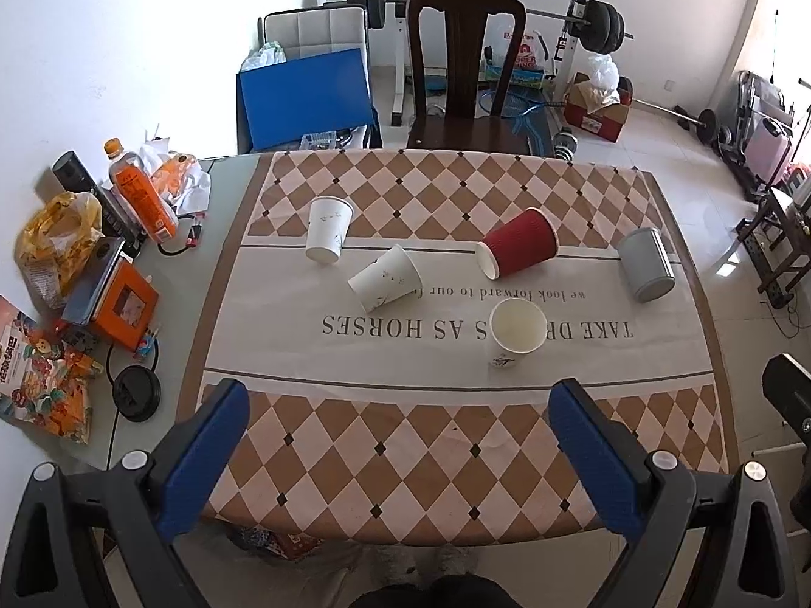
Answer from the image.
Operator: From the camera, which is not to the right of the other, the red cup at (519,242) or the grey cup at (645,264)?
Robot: the red cup
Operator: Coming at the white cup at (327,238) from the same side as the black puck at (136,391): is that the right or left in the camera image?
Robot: left
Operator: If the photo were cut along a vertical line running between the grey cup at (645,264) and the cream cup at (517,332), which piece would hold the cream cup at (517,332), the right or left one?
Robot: left
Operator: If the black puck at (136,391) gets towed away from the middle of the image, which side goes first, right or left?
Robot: left
